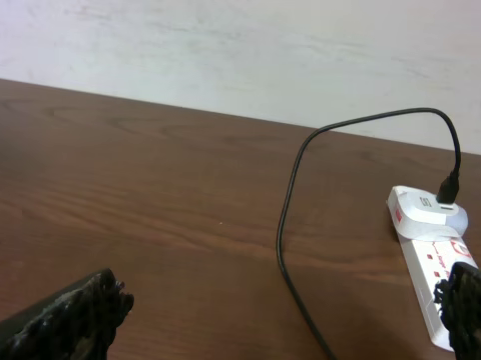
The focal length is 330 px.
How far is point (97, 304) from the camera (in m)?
0.078
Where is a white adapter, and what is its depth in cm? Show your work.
Position in the image: (431, 223)
Edge pixels: (409, 272), (469, 253)
Span in the image = sqrt((469 - 409)**2 + (272 - 253)**2) = 63 px
Real span ~ 5.9 cm
Depth = focal length * real span / span in the image = 330 * 5.9 / 63 = 30.9 cm
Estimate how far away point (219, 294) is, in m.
0.279
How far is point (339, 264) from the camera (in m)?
0.323
